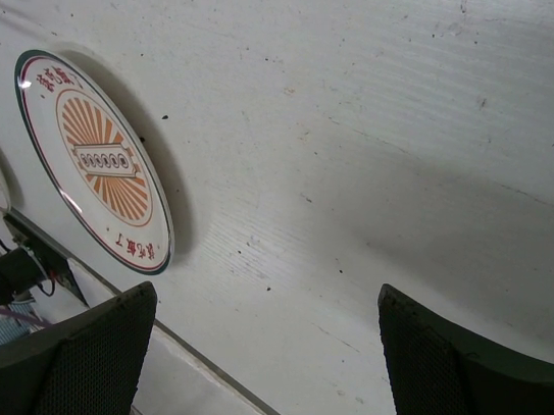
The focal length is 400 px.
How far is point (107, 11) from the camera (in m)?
0.22
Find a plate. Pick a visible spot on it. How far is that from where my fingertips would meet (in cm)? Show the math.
Where the fingertips would meet: pixel (265, 292), depth ≈ 14.9 cm
Plate: pixel (95, 160), depth ≈ 31.4 cm
Forward = object depth − fingertip depth = 31.4 − 14.9 = 16.5 cm
Right of the fingertips ≈ -14.2 cm
Down from the fingertips ≈ -8.5 cm
Straight-line distance = √(forward² + right² + down²) = √(16.5² + (-14.2)² + (-8.5)²) = 23.4 cm
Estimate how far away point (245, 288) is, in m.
0.28
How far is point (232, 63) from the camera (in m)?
0.18
